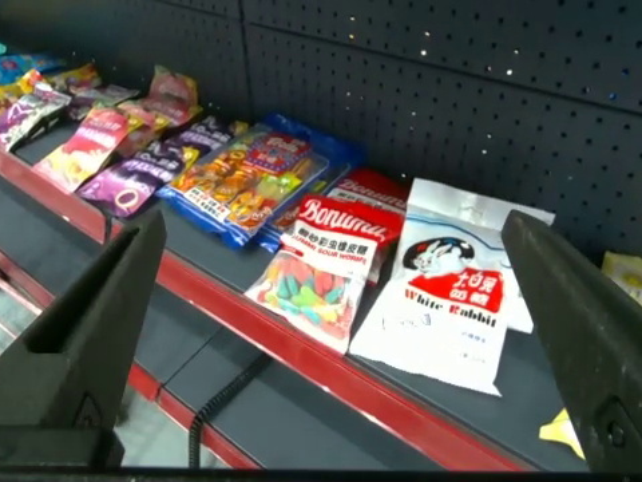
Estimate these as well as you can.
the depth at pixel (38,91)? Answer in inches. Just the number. 30.5
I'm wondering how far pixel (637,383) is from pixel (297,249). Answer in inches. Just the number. 16.9
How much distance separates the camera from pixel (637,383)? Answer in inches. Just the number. 3.0
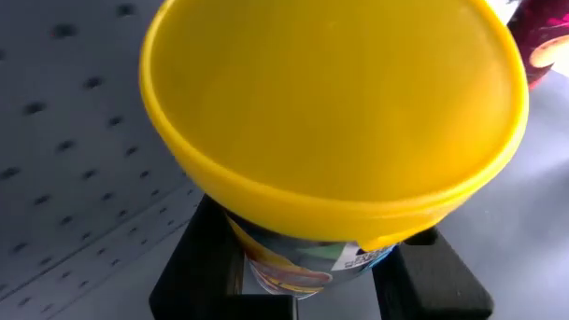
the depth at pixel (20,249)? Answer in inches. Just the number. 7.1
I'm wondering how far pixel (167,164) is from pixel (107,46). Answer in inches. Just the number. 3.8
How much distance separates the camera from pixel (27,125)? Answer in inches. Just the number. 5.8
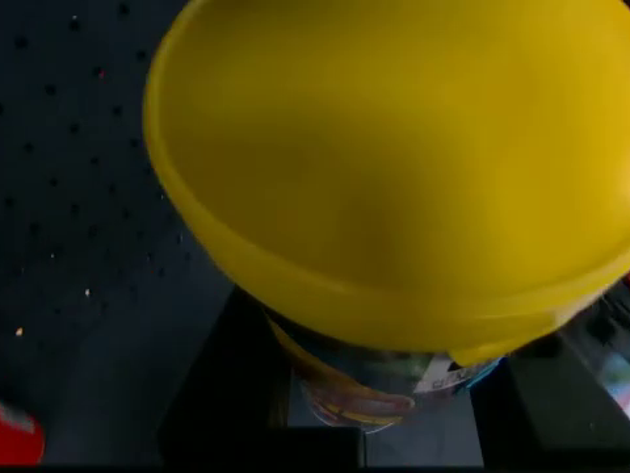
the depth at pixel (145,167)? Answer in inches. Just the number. 12.0
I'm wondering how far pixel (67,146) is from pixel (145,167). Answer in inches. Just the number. 2.0
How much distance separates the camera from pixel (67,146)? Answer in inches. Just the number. 10.3
